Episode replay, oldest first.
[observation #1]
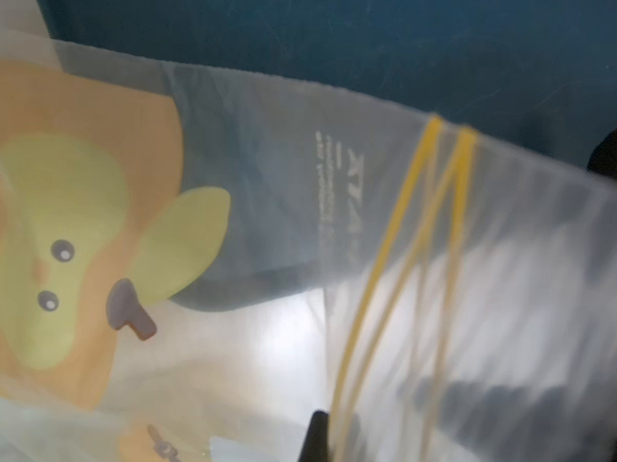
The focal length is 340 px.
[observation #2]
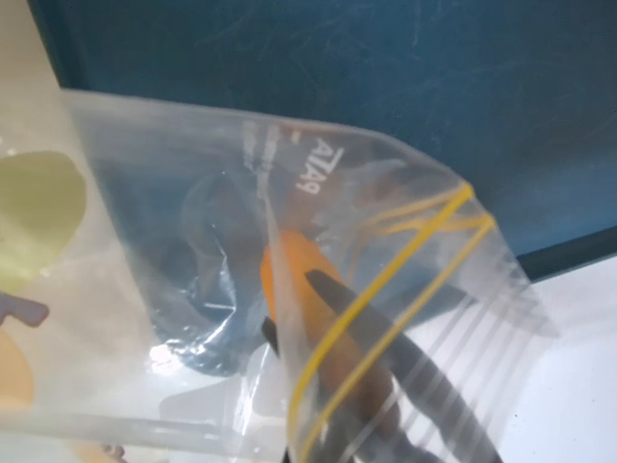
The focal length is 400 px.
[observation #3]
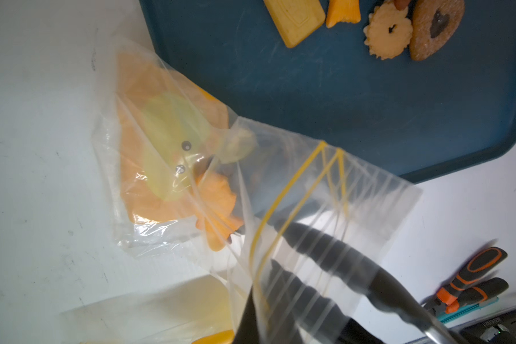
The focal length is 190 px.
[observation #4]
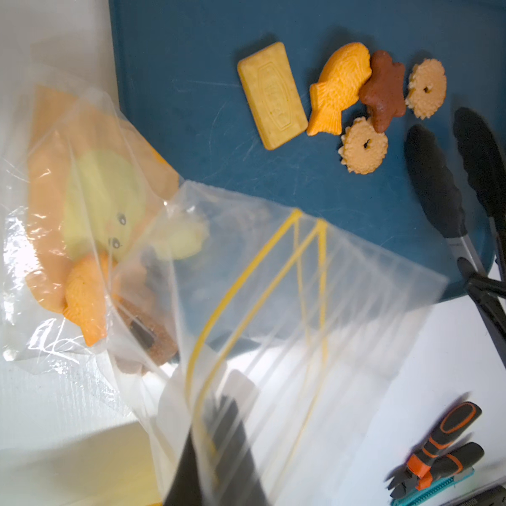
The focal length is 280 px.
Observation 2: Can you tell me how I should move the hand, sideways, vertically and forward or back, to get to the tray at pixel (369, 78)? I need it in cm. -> Right 1.9 cm, then up 6.3 cm, then forward 10.0 cm.
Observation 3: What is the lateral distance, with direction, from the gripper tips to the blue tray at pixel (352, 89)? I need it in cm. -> Right 7.8 cm.
